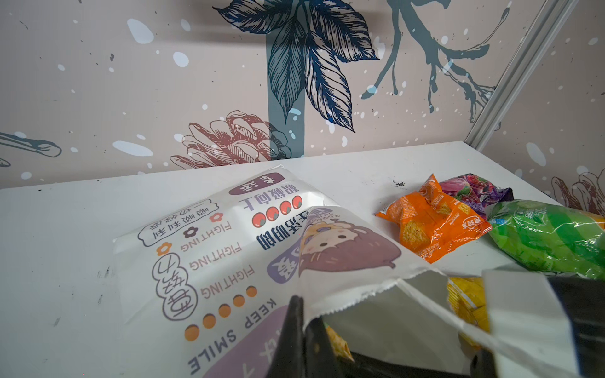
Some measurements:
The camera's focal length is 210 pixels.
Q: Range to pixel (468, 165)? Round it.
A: approx. 57 cm
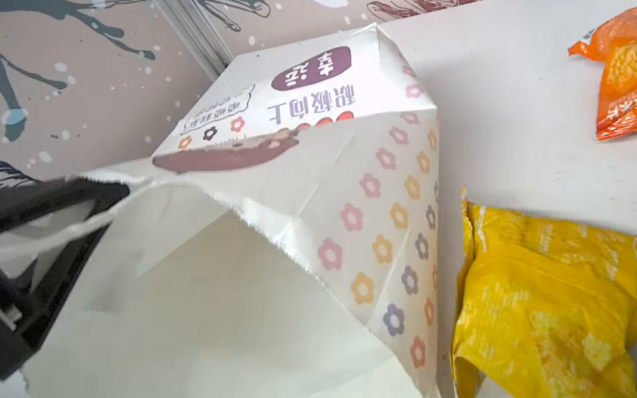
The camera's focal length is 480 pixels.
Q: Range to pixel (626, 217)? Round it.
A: approx. 29 cm
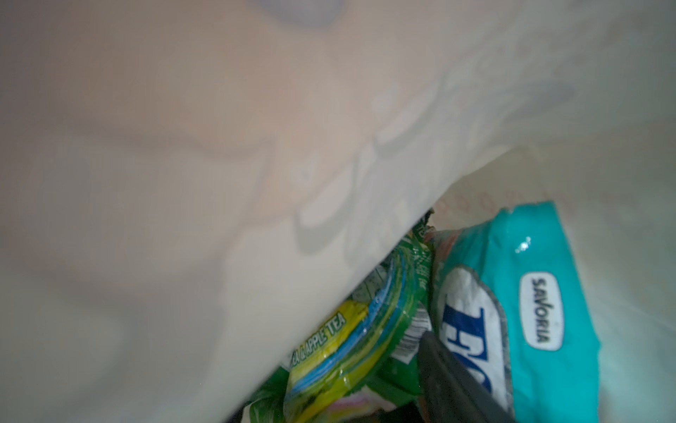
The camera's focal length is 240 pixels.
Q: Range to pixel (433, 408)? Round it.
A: approx. 8 cm
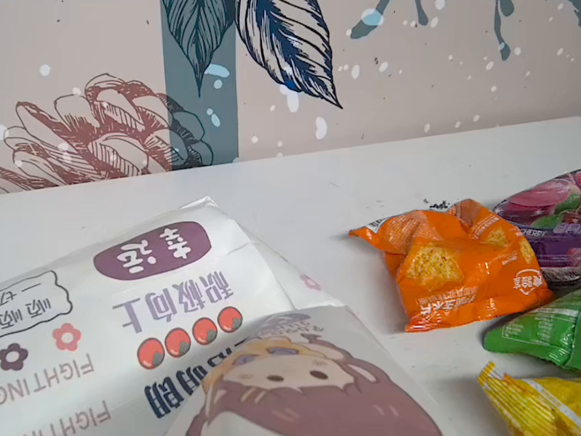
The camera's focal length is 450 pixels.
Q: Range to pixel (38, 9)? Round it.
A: approx. 42 cm
